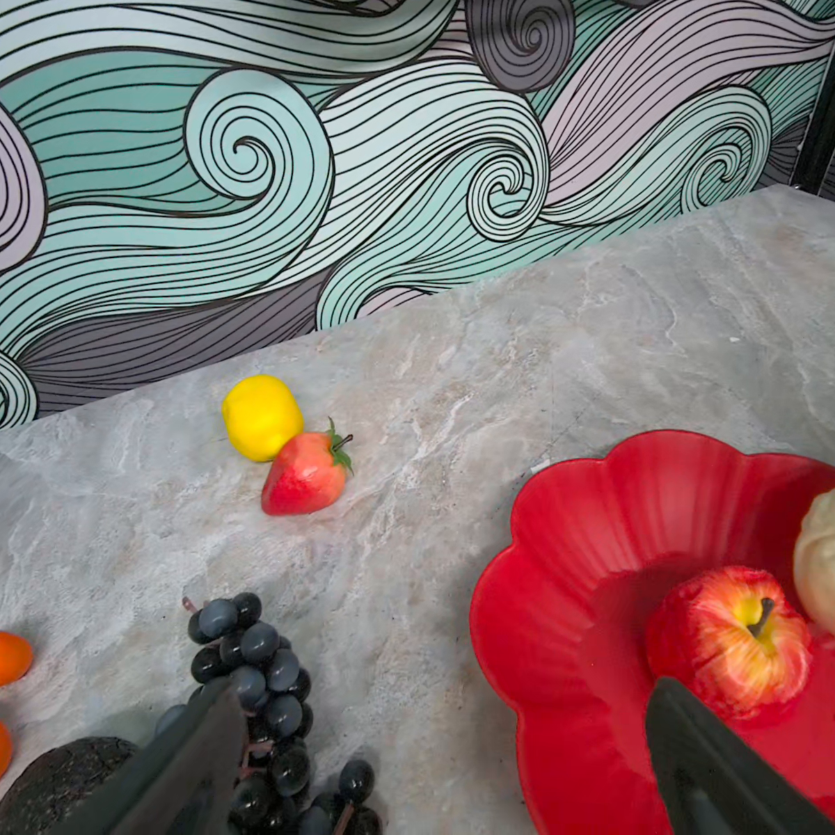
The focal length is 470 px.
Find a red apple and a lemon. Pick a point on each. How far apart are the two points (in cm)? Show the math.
Red apple: pixel (728, 636), depth: about 21.3 cm
Lemon: pixel (259, 407), depth: about 39.5 cm
Offset in the image plane: about 30.4 cm
Depth offset = 39.5 - 21.3 = 18.2 cm
Straight-line distance = sqrt(offset in the image plane^2 + depth offset^2) = sqrt(30.4^2 + 18.2^2) = 35.4 cm
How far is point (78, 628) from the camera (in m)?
0.34
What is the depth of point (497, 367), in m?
0.47
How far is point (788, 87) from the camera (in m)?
0.63
